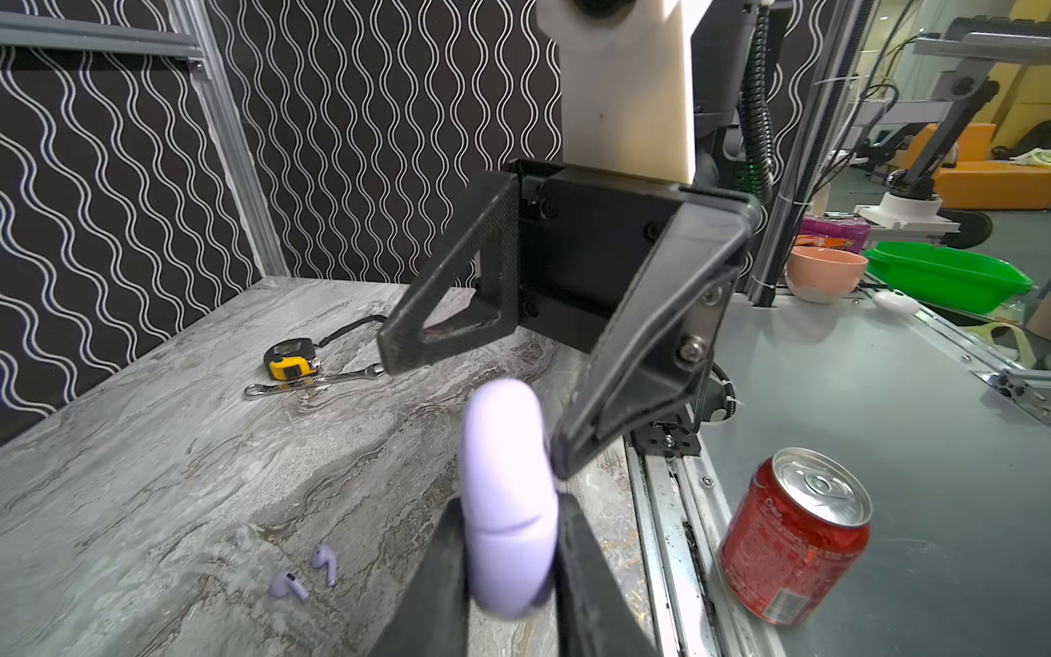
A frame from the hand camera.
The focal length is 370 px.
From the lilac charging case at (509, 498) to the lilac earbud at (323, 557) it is 33.7 centimeters.
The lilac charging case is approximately 2.0 centimeters in width.
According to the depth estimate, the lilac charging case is 7.3 centimeters from the camera.
